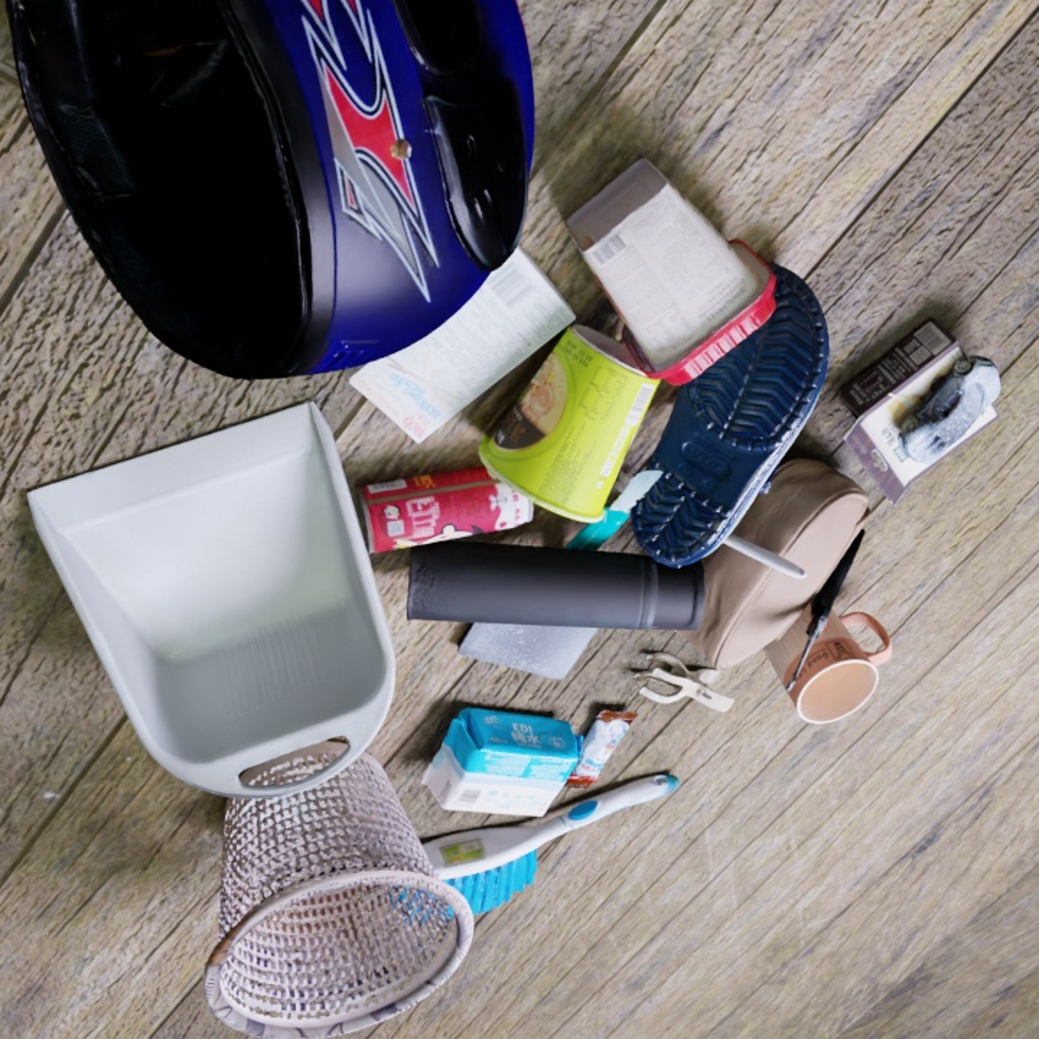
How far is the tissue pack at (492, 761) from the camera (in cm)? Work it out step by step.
Edge pixels: (428, 764), (576, 763)
Actual size ≈ 14.1 cm
Size in the image = √((576 - 428)² + (764 - 763)²) = 148 px
Focal length ≈ 1320 px
Distance = focal length · actual size / size in the image = 1320 · 14.1 / 148 = 125.8 cm
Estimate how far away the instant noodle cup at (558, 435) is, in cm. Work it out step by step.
Edge pixels: (626, 346), (527, 497)
Actual size ≈ 13.8 cm
Size in the image = √((626 - 527)² + (497 - 346)²) = 181 px
Distance = focal length · actual size / size in the image = 1320 · 13.8 / 181 = 100.6 cm
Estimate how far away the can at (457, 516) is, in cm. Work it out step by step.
Edge pixels: (366, 534), (533, 504)
Actual size ≈ 13.4 cm
Size in the image = √((533 - 366)² + (534 - 504)²) = 170 px
Distance = focal length · actual size / size in the image = 1320 · 13.4 / 170 = 104.0 cm
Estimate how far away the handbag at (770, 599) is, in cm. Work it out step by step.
Edge pixels: (845, 476), (701, 654)
Actual size ≈ 20.4 cm
Size in the image = √((845 - 701)² + (654 - 476)²) = 229 px
Distance = focal length · actual size / size in the image = 1320 · 20.4 / 229 = 117.6 cm
